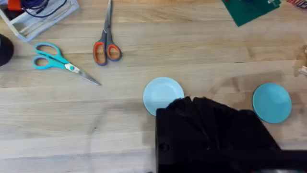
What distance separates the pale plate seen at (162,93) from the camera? 49.1 cm
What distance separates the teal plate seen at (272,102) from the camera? 50.5 cm
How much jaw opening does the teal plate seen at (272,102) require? 11.6 cm
